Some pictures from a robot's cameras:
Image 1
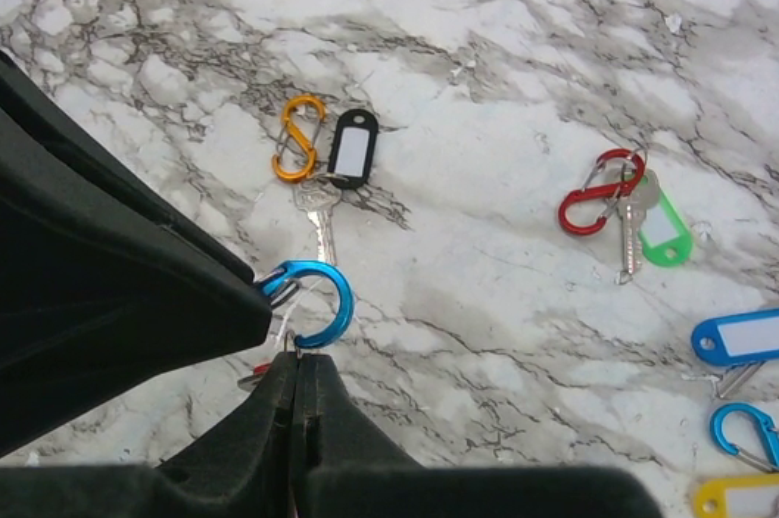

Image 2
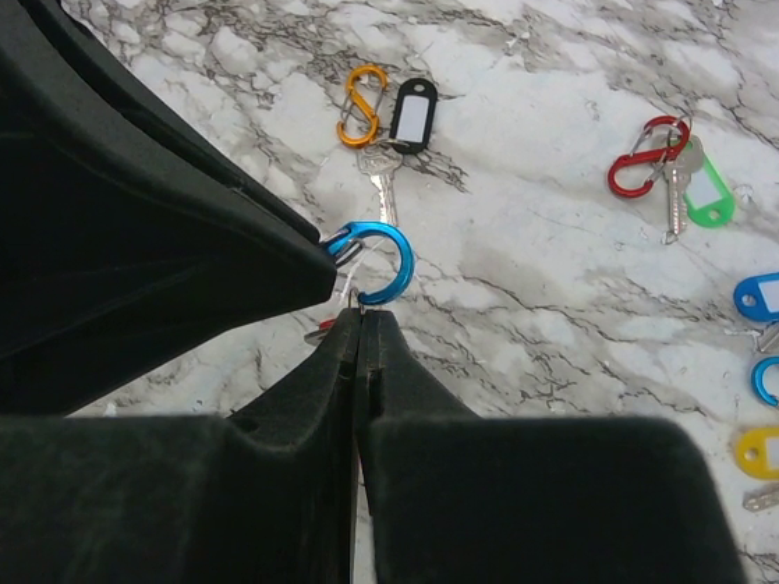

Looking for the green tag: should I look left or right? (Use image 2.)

right

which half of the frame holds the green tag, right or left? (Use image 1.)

right

